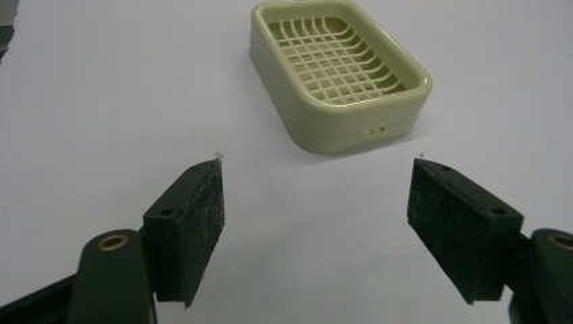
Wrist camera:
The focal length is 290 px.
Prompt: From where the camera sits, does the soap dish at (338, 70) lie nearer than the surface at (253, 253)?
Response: Nope.

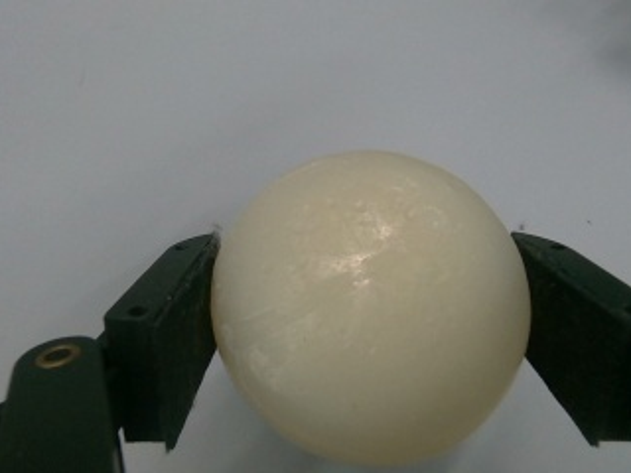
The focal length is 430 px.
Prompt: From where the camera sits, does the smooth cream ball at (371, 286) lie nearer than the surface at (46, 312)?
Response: Yep.

